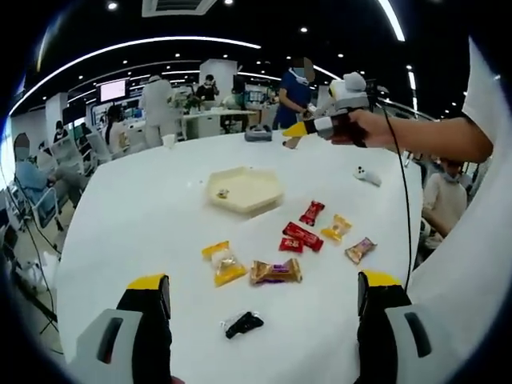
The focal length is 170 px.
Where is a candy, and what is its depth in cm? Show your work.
Location: (294, 231)
Edge pixels: (286, 227), (321, 246)
Apparent span = sqrt((321 - 286)^2 + (246 - 227)^2) = 40 px
Actual span ≈ 8.0 cm
Distance from the camera = focal length * actual span / apparent span = 170 * 8.0 / 40 = 34.0 cm
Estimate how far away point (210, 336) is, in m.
0.160
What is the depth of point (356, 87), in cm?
22.7
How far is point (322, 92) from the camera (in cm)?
492.2
